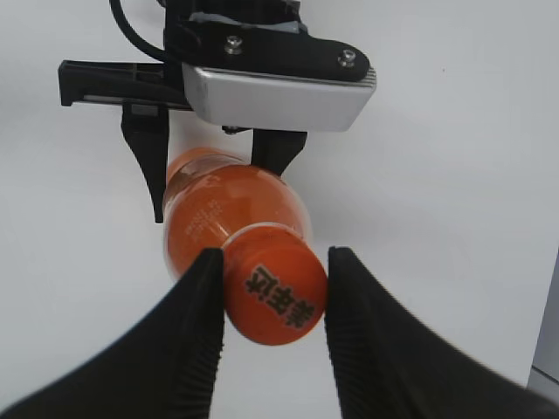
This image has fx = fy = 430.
which way to nudge the arm for the bottle near [227, 210], left or right -> left
What's the distance to the cap near [275, 295] from the camera position (inches)? -> roughly 4.4 in
how much further does the gripper need to advance to be level with the bottle near [227, 210]
Use inches. -> roughly 1.1 in
